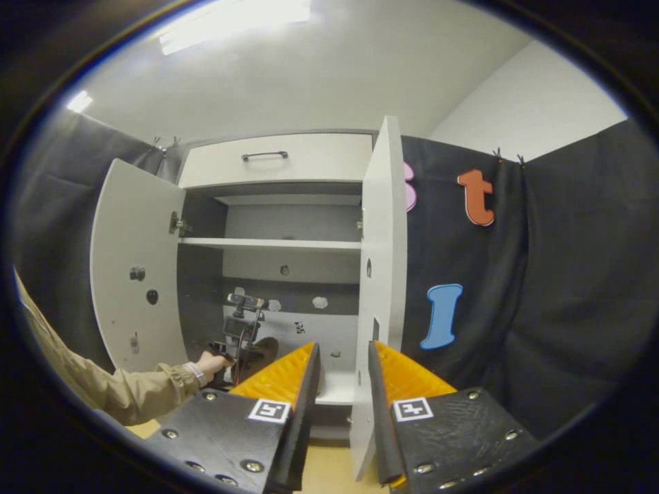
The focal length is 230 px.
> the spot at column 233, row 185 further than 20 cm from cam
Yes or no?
Yes
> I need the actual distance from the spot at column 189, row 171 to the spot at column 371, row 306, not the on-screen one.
Between the spot at column 189, row 171 and the spot at column 371, row 306, the distance is 58.6 cm.
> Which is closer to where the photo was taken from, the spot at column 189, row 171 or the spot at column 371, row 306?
Between the spot at column 189, row 171 and the spot at column 371, row 306, the one that comes first in depth is the spot at column 371, row 306.
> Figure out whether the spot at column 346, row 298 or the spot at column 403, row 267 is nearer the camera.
Comparing the spot at column 403, row 267 with the spot at column 346, row 298, the nearer to the camera is the spot at column 403, row 267.
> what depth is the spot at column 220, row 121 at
The spot at column 220, row 121 appears at a camera distance of 147.1 cm.
